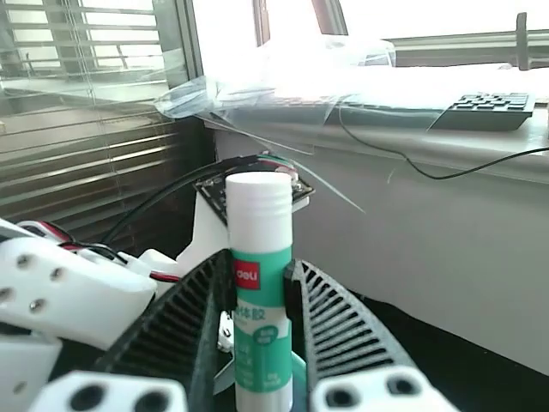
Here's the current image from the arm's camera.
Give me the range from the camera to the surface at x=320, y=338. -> In camera coordinates, the surface at x=320, y=338 has a depth of 9.2 cm.
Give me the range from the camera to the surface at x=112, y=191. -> In camera coordinates, the surface at x=112, y=191 has a depth of 61.7 cm.
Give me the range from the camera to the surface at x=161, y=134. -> In camera coordinates, the surface at x=161, y=134 has a depth of 64.9 cm.
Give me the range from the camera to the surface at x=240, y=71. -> In camera coordinates, the surface at x=240, y=71 has a depth of 53.7 cm.
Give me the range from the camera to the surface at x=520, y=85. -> In camera coordinates, the surface at x=520, y=85 has a depth of 41.8 cm.
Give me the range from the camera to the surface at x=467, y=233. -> In camera coordinates, the surface at x=467, y=233 has a depth of 37.7 cm.
